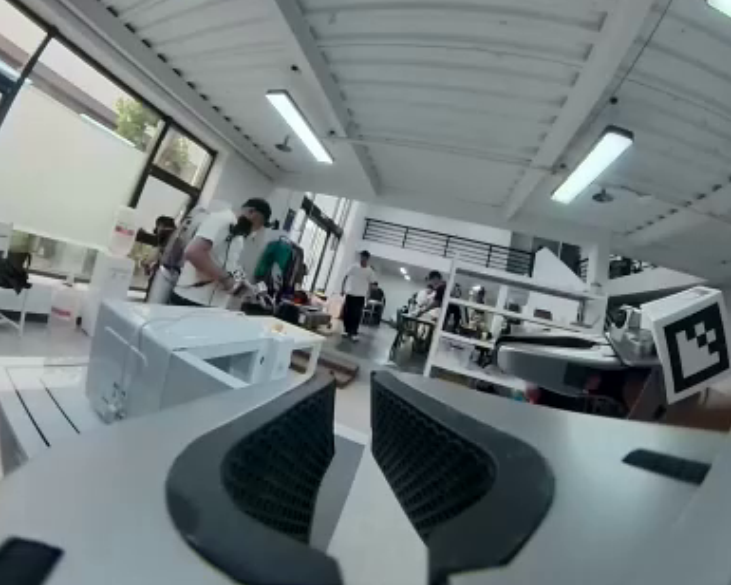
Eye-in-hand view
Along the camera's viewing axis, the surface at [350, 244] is 545.3 cm out.
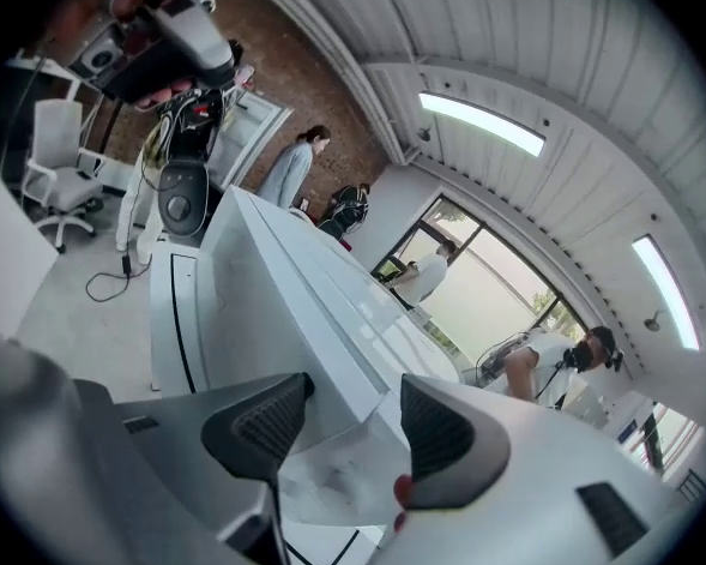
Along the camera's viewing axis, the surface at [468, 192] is 245.8 cm out.
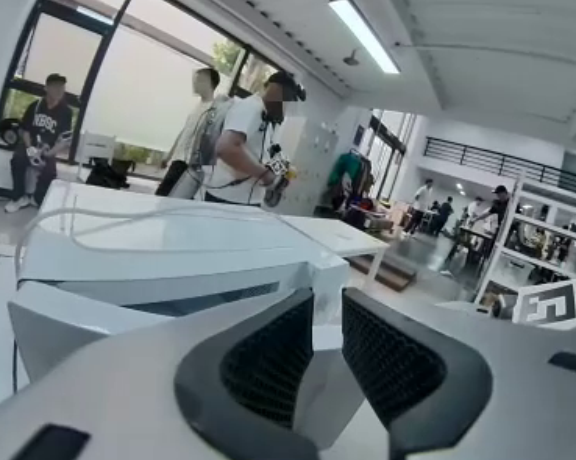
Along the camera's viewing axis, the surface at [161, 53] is 227.4 cm out.
